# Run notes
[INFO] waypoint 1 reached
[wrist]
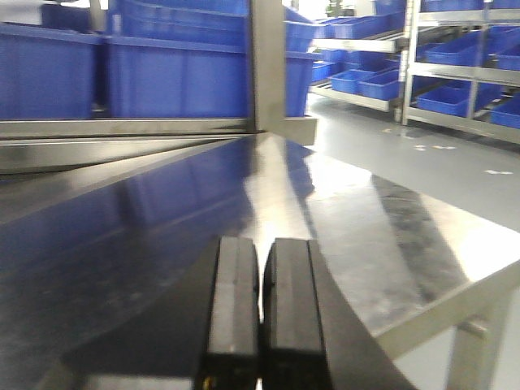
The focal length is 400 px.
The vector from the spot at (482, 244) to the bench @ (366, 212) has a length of 0.12 meters.
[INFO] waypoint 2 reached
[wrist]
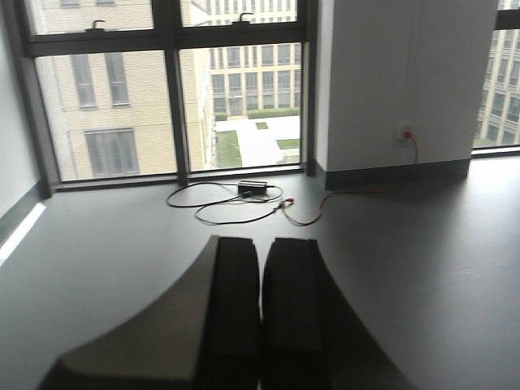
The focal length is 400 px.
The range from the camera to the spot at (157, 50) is 2.31 meters.
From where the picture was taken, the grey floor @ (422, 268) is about 1.62 meters away.
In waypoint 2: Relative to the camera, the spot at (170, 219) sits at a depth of 2.11 meters.
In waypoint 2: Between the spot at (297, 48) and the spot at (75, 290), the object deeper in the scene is the spot at (297, 48).
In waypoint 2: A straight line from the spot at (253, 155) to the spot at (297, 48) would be 0.73 meters long.
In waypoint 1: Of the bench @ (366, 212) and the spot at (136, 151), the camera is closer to the bench @ (366, 212).
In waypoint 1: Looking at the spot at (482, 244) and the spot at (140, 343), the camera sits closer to the spot at (140, 343).
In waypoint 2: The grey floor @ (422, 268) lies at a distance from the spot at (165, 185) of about 1.53 meters.
